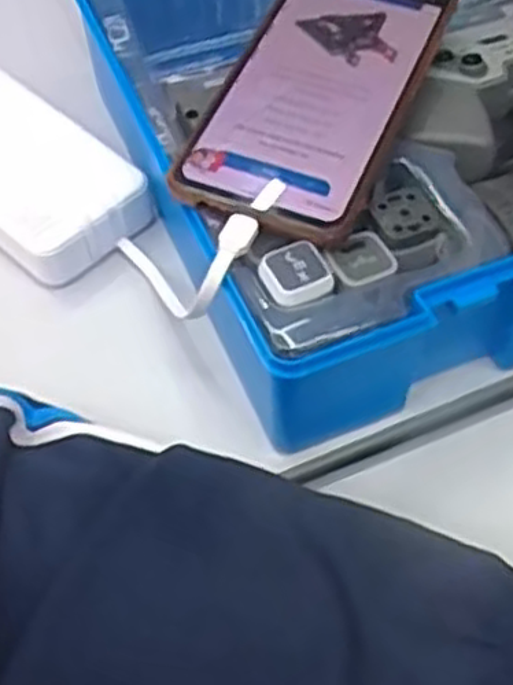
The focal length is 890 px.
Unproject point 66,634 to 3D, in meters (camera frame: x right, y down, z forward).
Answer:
(-0.058, 0.089, 0.272)

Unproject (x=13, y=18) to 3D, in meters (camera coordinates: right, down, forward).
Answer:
(-0.217, -0.288, 0.797)

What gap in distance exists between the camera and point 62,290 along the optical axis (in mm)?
413

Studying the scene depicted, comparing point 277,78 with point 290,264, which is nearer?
point 290,264

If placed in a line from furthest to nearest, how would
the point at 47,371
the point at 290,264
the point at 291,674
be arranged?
the point at 47,371 → the point at 290,264 → the point at 291,674

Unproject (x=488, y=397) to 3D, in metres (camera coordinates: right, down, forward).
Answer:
(0.100, 0.024, 0.378)

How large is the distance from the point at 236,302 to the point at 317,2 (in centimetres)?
15.5

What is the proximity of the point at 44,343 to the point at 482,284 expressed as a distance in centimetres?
19.8

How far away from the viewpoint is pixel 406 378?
0.36m

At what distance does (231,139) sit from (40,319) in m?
0.12

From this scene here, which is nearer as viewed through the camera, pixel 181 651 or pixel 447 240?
pixel 181 651

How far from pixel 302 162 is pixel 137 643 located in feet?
0.62

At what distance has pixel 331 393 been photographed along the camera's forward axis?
35.3 cm

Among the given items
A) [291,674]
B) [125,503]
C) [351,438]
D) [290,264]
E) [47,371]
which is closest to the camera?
[291,674]

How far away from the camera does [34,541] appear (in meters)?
0.28

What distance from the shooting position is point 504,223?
0.34 metres

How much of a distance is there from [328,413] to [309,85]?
0.14 m

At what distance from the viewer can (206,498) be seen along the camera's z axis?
0.30 m

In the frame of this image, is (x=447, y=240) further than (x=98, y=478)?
Yes

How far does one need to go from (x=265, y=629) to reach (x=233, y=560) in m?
0.02

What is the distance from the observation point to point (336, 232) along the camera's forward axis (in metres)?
0.34

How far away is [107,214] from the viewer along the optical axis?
0.40 metres

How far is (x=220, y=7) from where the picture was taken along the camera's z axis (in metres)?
0.47
